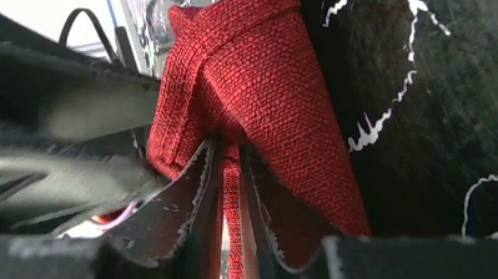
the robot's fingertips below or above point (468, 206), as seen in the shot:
above
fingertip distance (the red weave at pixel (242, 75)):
4.8 centimeters
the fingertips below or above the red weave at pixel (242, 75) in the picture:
below
